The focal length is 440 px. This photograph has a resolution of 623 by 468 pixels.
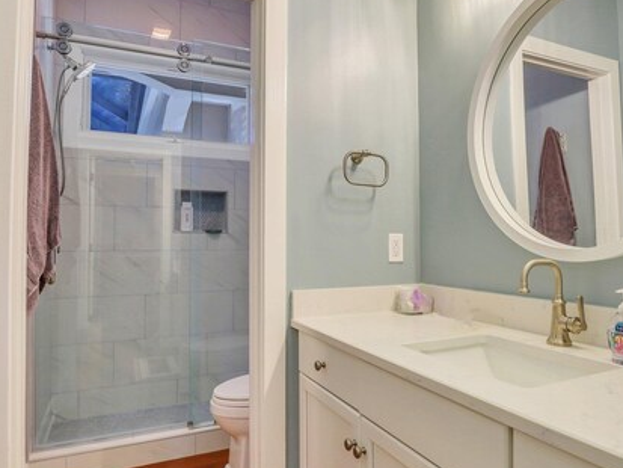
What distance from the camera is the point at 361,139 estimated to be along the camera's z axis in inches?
66.3

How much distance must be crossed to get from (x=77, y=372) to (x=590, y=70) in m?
2.64

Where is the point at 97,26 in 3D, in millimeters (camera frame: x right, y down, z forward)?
(-1160, -1132, 2581)

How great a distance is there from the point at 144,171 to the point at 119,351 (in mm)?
1017

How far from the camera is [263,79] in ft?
5.07

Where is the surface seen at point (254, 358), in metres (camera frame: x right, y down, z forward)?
(-0.20, 0.44, 1.55)

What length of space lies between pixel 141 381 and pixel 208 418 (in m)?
0.45

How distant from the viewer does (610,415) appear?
1.98 ft

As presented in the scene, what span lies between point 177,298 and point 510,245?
1.95 m

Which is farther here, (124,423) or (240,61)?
(240,61)

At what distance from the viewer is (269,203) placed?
151cm

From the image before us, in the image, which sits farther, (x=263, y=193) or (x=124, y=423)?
(x=124, y=423)

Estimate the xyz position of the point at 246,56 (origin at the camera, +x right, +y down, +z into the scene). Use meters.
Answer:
(-0.39, -1.11, 2.85)

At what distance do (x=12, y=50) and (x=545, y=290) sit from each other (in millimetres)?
1635

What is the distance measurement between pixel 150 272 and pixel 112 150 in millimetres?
705

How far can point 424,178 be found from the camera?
174 cm

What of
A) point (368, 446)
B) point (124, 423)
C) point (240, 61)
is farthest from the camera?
point (240, 61)

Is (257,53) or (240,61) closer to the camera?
(257,53)

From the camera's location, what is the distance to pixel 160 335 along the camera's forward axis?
8.47 feet

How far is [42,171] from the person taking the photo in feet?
6.04

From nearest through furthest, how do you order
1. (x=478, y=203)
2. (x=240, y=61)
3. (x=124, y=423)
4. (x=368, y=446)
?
(x=368, y=446) → (x=478, y=203) → (x=124, y=423) → (x=240, y=61)

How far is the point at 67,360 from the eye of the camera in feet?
7.84

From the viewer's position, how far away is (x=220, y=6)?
2907mm
